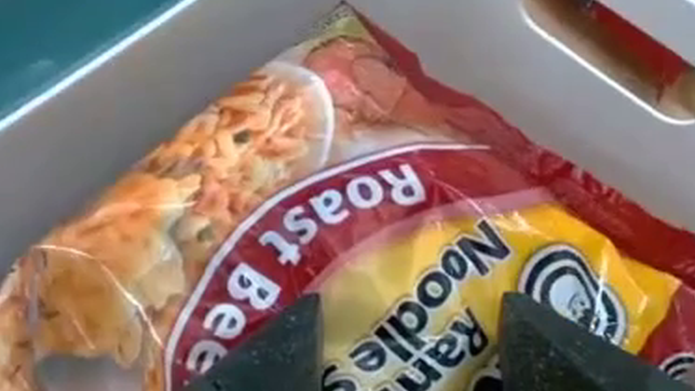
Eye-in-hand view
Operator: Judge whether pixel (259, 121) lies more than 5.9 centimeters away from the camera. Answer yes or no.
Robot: yes
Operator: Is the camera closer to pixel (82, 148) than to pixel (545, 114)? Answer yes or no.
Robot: yes
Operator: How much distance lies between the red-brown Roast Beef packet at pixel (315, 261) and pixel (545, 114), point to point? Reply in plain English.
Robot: Roughly 9.0 centimeters in a straight line.
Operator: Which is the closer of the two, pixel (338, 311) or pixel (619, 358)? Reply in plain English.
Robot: Pixel (619, 358) is closer to the camera.
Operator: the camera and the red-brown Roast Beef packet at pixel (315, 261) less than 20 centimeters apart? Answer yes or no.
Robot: yes
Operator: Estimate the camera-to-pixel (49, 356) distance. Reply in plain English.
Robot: Its depth is about 11.3 centimeters.
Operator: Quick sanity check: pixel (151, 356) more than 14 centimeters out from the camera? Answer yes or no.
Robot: no
